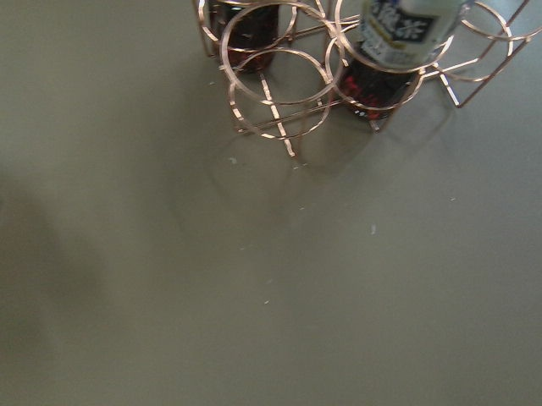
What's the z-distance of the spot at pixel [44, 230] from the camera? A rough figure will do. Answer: Roughly 33 cm.
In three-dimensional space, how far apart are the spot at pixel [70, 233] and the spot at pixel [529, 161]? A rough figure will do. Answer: Roughly 40 cm.
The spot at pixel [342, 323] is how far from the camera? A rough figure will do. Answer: Roughly 31 cm.
